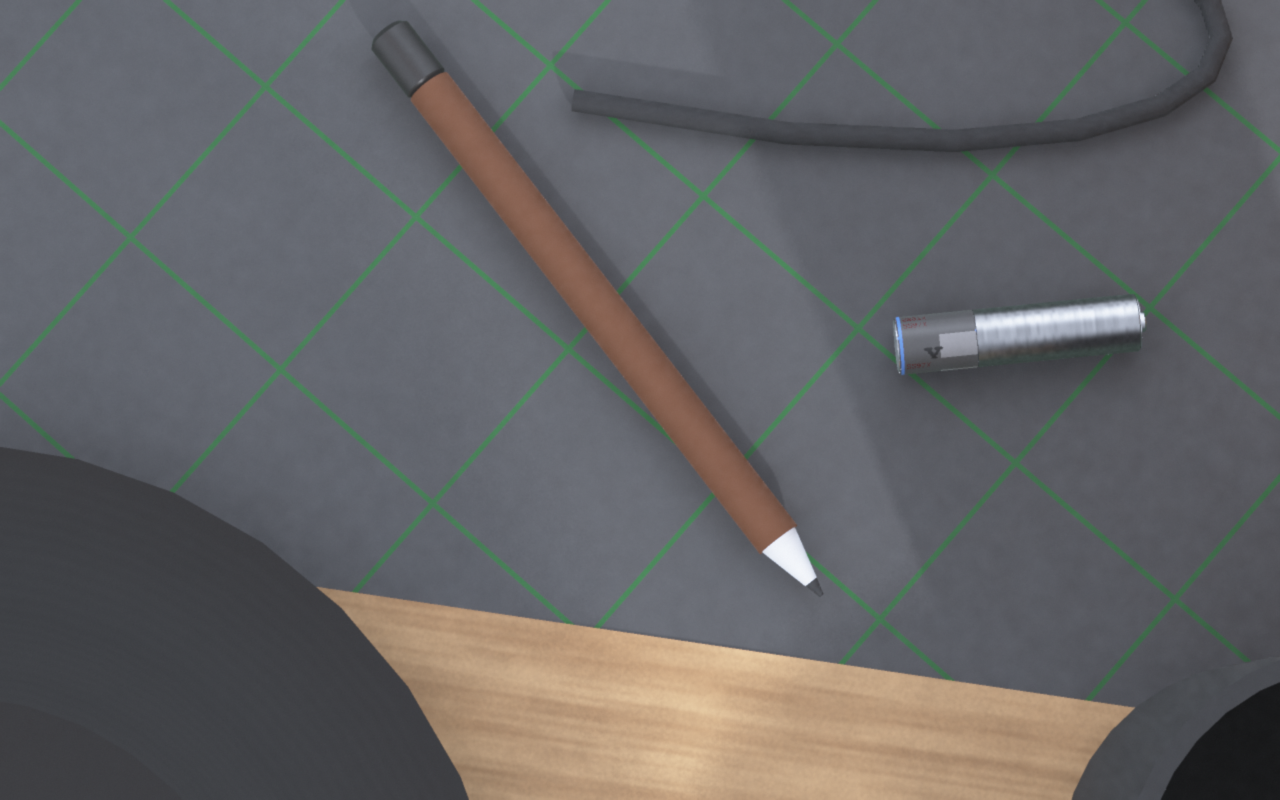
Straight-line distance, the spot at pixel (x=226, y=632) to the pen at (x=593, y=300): 8.9 cm.
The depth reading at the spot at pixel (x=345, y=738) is 54.9 cm.
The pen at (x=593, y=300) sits 56.1 cm from the camera.
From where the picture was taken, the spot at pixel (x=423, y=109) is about 56.8 cm away.
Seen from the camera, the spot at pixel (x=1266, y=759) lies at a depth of 55.1 cm.
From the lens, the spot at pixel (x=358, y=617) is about 56.5 cm away.
